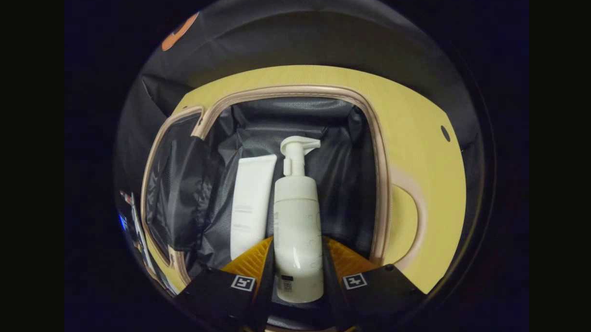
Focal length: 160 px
In this picture, how far from the camera is the tube at [251, 203]? Maybe 7.0 in.
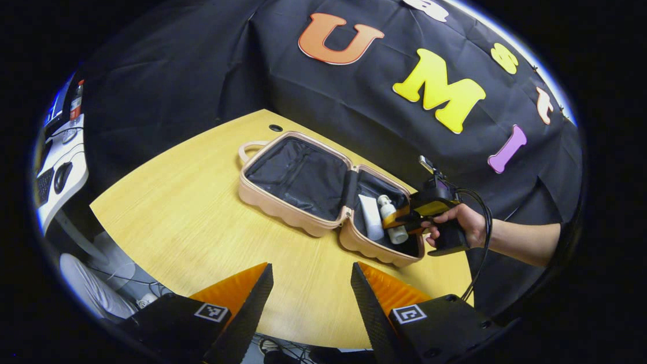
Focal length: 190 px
In this picture, how far from the camera is the white pump bottle at [399, 235]? Maybe 14.8 in.
